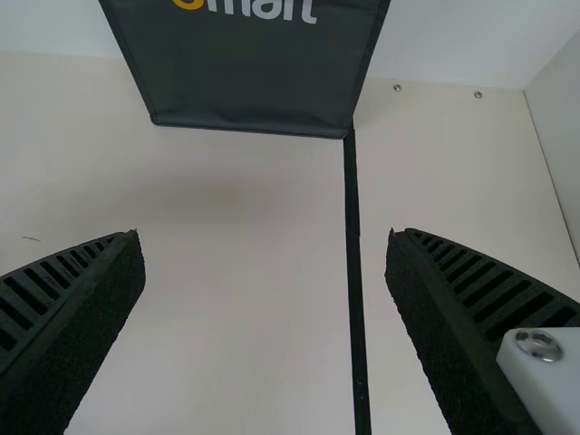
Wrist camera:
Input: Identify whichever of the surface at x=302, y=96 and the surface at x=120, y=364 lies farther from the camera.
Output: the surface at x=302, y=96
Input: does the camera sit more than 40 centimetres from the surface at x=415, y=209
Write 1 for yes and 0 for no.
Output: 1
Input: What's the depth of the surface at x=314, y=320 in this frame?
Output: 42.2 centimetres
